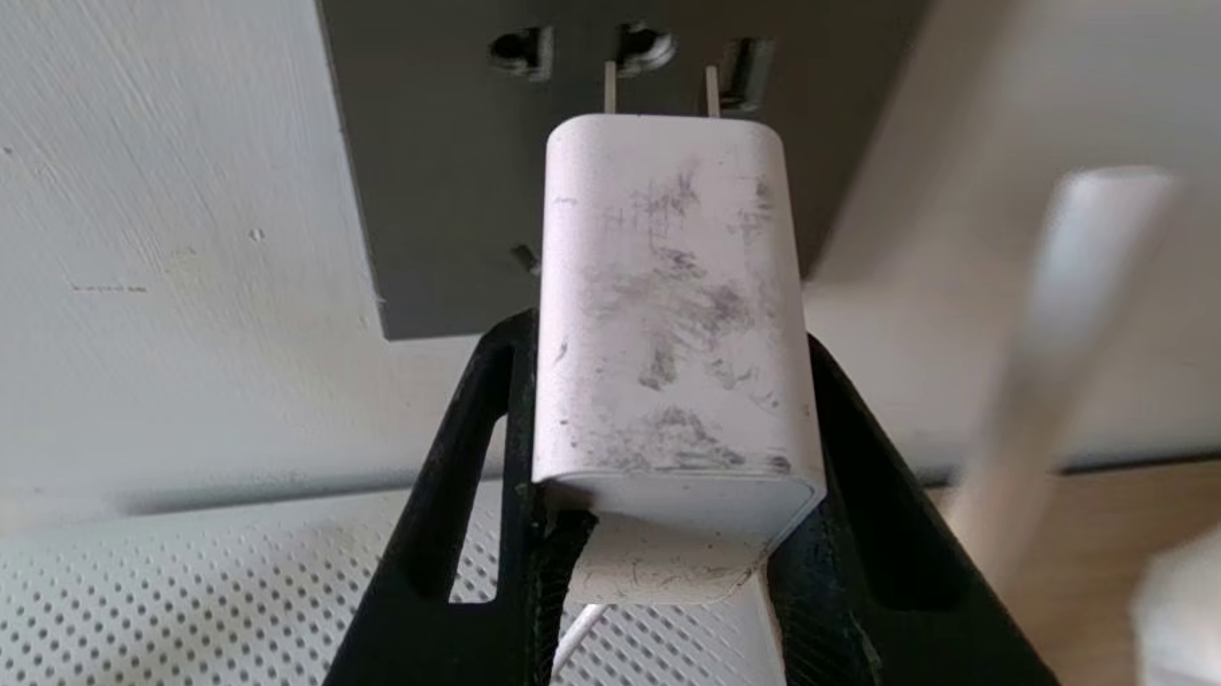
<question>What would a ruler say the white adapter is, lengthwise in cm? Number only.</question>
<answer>6.3</answer>
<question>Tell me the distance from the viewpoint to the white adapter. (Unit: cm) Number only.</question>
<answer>9.2</answer>
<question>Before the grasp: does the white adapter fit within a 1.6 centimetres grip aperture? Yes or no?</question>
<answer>No.</answer>
